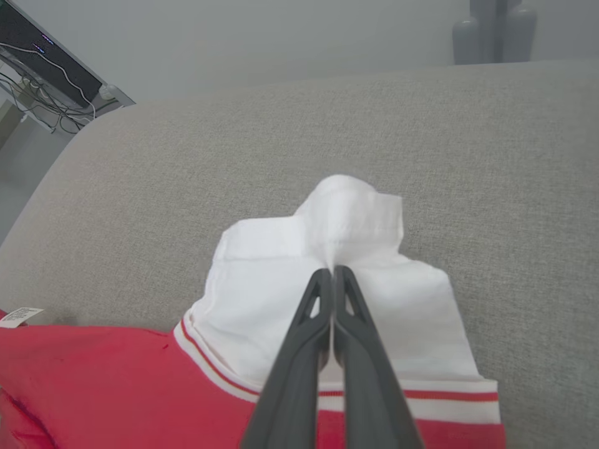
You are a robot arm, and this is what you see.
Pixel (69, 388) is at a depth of 22.7cm.
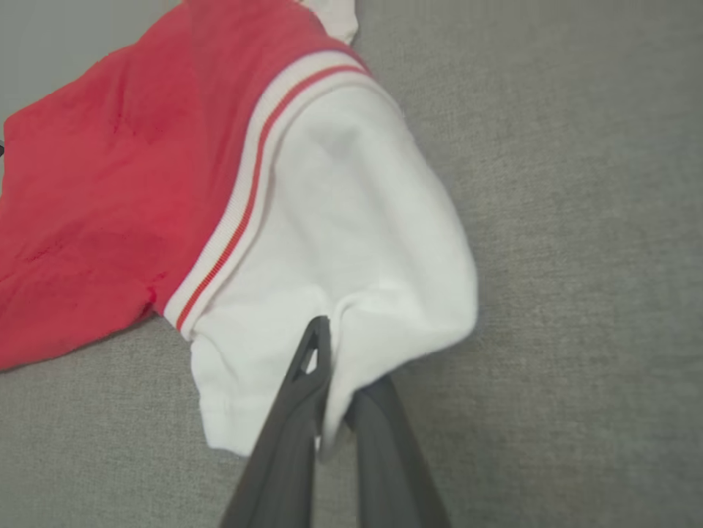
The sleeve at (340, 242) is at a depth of 10.0cm.
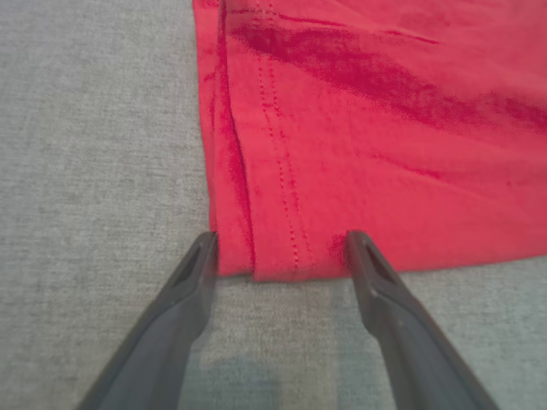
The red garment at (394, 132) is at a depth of 13.1cm.
